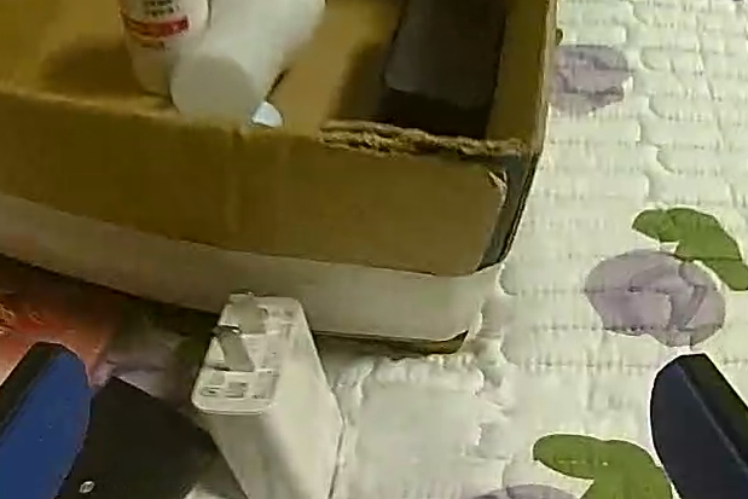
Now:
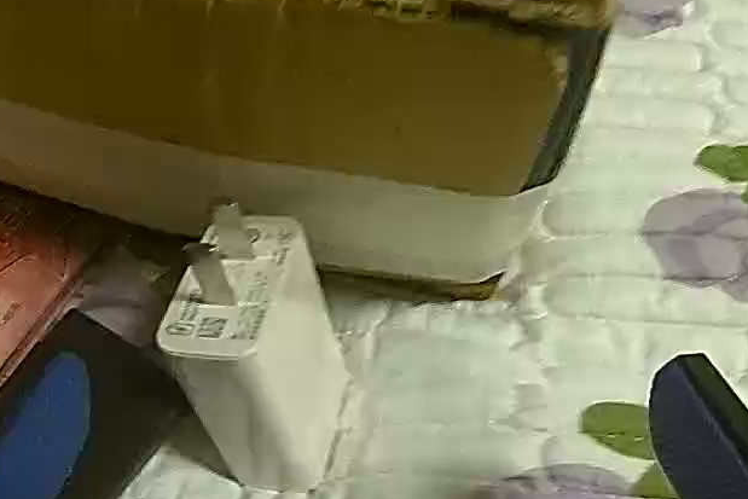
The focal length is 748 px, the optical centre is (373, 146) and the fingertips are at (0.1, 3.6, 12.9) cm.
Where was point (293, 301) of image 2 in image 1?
[298, 364]
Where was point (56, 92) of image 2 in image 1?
[96, 202]
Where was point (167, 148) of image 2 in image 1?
[185, 244]
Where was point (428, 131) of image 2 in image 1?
[400, 231]
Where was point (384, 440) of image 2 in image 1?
[375, 470]
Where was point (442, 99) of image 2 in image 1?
[412, 209]
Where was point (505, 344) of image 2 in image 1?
[471, 390]
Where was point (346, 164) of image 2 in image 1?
[335, 256]
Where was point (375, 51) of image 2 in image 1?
[357, 176]
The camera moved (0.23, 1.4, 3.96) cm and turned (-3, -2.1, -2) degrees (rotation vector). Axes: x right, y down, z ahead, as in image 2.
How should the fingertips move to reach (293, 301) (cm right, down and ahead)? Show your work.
Same point in image 1: (298, 364)
Lens distortion: small
Without the rotation = (298, 364) rotated by (3, 2.1, 2) degrees = (320, 319)
Parallax in x = 320 - 293 = 27 px
Pixels from centre = 320 - 373 = -53 px
Depth = (focal length · move right - pixels from centre · move ahead) / parallax = (748 · 0.23 - (-53) · 3.96) / 27 = (172.04 - (-209.88)) / 27 = 381.92 / 27 = 14.1 cm
Right of the camera = (x - centre x) · depth / focal length = (293 - 373) · 14.1 / 748 = -1.5 cm
Down from the camera = (y - centre y) · depth / focal length = (301 - 146) · 14.1 / 748 = 2.9 cm
Offset = (right, down, depth) - fingertips = (-1.5, 2.9, 14.1) - (0.1, 3.6, 12.9) = (-1.6, -0.7, 1.2) cm
Is that point where the fingertips would close? maybe
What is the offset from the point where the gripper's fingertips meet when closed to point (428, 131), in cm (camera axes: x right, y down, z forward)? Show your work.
Same point in image 1: (400, 231)
Lens distortion: small
Without the rotation = (400, 231) rotated by (3, 2.1, 2) degrees = (425, 193)
Parallax in y = 193 - 131 = 62 px
Pixels from centre = 193 - 146 = 47 px
Depth = (focal length · move down - pixels from centre · move ahead) / parallax = (748 · 1.4 - 47 · 3.96) / 62 = (1047.2 - 186.12) / 62 = 861.08 / 62 = 13.9 cm
Right of the camera = (x - centre x) · depth / focal length = (428 - 373) · 13.9 / 748 = 1.0 cm
Down from the camera = (y - centre y) · depth / focal length = (131 - 146) · 13.9 / 748 = -0.3 cm
Offset = (right, down, depth) - fingertips = (1.0, -0.3, 13.9) - (0.1, 3.6, 12.9) = (0.9, -3.9, 1.0) cm
Is that point where the fingertips would close? no
